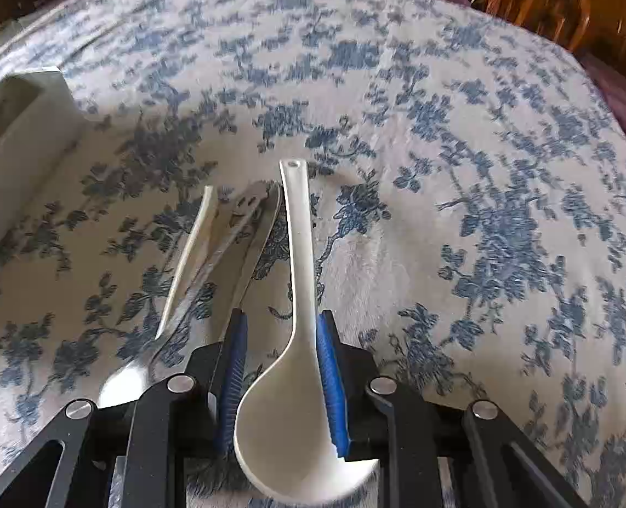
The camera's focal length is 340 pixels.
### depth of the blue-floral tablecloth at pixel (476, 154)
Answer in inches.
Roughly 8.3 in

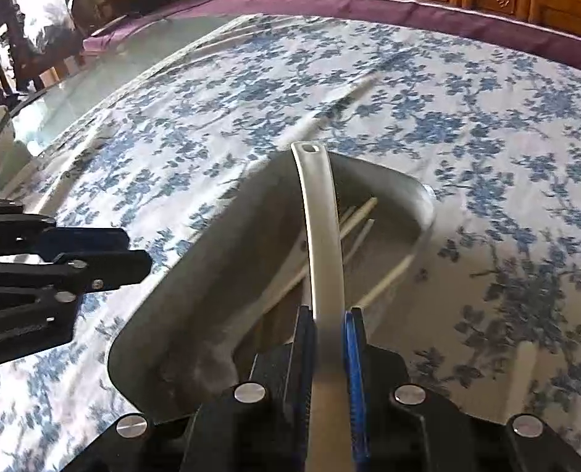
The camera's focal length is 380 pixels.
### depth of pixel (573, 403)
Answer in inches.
Roughly 6.6 in

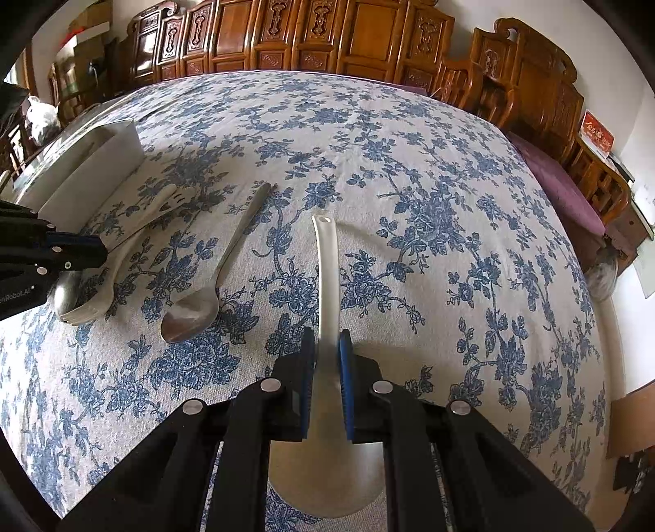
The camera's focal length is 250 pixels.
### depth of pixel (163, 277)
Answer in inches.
Roughly 5.5 in

